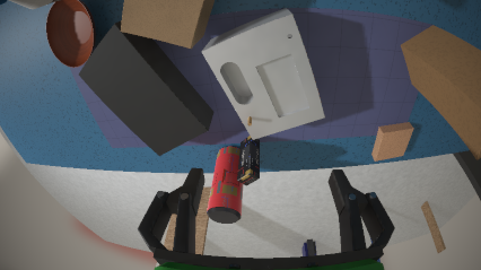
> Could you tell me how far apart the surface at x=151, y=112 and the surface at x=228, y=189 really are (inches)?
6 in.
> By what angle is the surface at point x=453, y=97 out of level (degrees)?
90°.
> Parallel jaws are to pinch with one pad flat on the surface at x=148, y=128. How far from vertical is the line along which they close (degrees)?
0°.
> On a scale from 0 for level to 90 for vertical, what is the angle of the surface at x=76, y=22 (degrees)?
0°.
